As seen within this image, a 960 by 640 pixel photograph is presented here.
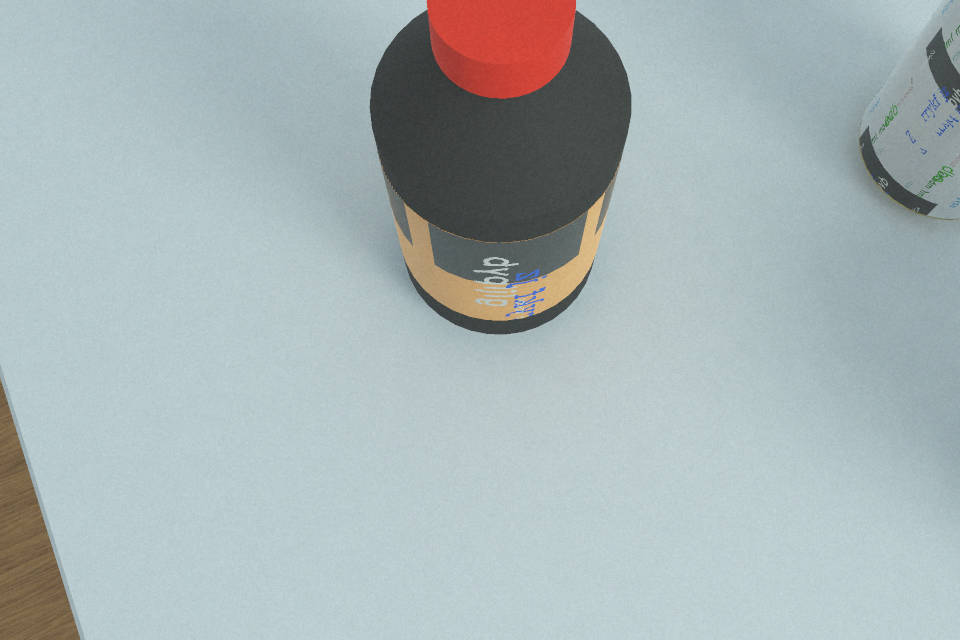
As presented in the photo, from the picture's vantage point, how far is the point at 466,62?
19.5 cm

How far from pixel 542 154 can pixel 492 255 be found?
0.037m

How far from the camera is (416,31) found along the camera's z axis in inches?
8.89

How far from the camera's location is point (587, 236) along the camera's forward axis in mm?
261

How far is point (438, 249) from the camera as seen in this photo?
0.834 ft

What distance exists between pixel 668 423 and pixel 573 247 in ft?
0.246

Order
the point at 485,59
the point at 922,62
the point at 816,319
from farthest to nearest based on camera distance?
the point at 816,319, the point at 922,62, the point at 485,59

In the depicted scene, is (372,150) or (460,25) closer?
(460,25)

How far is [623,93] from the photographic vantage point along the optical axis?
23.2 cm

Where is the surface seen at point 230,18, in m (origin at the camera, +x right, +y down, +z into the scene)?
(-0.088, -0.107, 0.348)

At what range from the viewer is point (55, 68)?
34.3cm

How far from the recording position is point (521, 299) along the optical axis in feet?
0.920

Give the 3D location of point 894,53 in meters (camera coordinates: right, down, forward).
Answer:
(0.143, -0.092, 0.340)

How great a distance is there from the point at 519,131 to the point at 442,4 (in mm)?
32

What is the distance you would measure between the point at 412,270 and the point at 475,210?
75 mm

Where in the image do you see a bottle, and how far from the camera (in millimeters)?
(500, 155), 216 millimeters

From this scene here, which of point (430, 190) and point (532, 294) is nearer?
point (430, 190)

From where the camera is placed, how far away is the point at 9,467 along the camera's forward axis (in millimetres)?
1119
